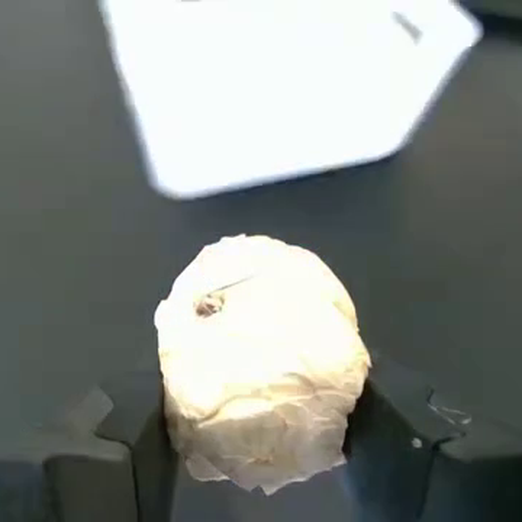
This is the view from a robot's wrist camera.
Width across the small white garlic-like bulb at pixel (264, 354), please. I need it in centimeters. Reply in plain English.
The small white garlic-like bulb at pixel (264, 354) has a width of 3.6 cm.
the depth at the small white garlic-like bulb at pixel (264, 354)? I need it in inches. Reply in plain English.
In camera coordinates, the small white garlic-like bulb at pixel (264, 354) has a depth of 3.1 in.
